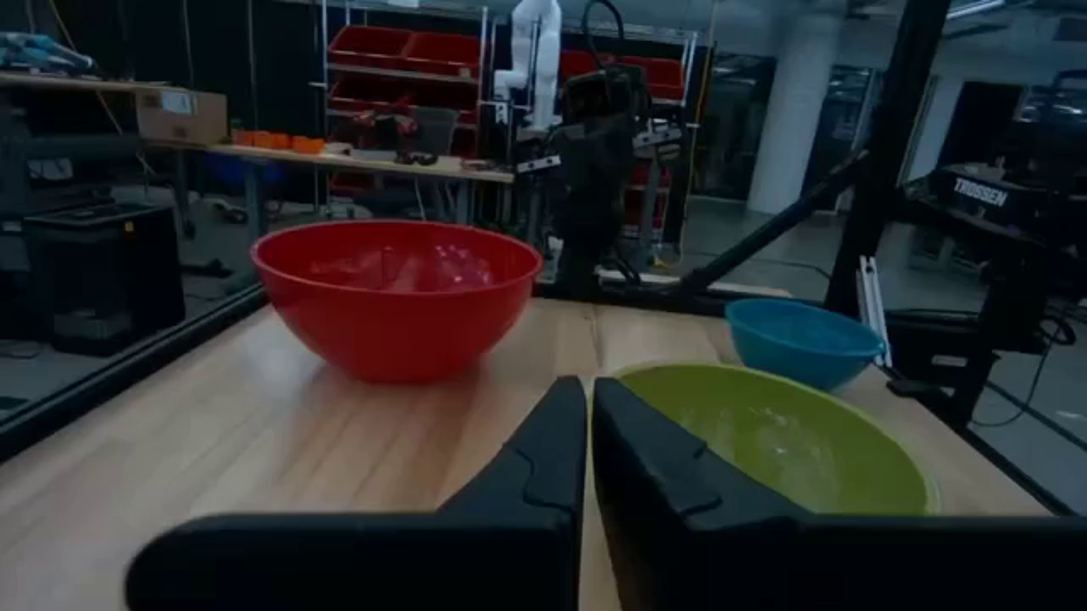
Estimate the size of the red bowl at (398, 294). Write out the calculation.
Physical size ≈ 20.1 cm
Edge pixels: (272, 301), (525, 301)
Apparent size = 525 − 272 = 253 px
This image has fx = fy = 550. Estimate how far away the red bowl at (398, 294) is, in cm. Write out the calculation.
Depth = focal length × physical size / apparent size = 550 × 20.1 / 253 = 43.7 cm
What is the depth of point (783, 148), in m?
4.864
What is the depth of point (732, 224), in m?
4.792
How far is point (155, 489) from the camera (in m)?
0.340
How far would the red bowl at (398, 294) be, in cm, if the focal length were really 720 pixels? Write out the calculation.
Depth = focal length × physical size / apparent size = 720 × 20.1 / 253 = 57.2 cm
